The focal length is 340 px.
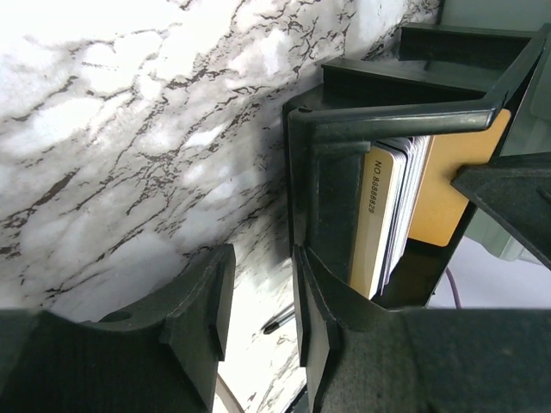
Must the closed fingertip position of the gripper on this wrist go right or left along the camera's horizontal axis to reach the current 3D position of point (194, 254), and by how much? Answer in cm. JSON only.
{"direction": "left", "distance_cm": 2.8}

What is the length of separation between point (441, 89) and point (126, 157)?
114mm

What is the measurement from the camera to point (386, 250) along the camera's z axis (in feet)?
0.526

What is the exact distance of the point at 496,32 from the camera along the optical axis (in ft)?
0.610

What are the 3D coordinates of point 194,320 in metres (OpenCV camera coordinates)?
(-0.021, 0.028, 0.085)

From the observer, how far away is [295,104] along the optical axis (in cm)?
14.3

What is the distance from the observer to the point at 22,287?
89mm

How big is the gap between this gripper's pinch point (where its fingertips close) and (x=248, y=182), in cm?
3.2

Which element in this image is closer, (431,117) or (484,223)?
(431,117)

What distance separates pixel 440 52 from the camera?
0.193 metres

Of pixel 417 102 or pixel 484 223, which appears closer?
pixel 417 102

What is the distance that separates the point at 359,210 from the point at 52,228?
10.9cm

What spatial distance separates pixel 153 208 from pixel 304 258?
0.057 m

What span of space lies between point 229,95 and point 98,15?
0.050 metres

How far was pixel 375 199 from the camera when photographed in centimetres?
13.6

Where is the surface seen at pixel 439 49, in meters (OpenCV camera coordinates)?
(0.096, -0.096, 0.200)

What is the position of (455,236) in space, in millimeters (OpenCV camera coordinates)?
(111, 16, 211)

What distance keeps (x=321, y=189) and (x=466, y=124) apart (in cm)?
5.4

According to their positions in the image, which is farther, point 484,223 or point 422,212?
point 484,223

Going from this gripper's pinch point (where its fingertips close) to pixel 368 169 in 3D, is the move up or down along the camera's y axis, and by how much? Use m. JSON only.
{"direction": "up", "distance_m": 0.035}

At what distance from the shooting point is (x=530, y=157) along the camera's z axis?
0.160 meters

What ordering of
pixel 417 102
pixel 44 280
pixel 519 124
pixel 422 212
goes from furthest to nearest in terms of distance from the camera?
1. pixel 519 124
2. pixel 422 212
3. pixel 417 102
4. pixel 44 280

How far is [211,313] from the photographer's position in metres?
0.107

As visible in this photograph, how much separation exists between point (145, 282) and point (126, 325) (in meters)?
0.063

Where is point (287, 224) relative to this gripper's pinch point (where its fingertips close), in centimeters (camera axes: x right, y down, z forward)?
(1.2, -1.1, 4.2)

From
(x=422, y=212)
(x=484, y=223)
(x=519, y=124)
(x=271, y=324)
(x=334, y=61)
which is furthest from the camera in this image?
(x=484, y=223)

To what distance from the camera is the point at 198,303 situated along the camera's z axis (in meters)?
0.090
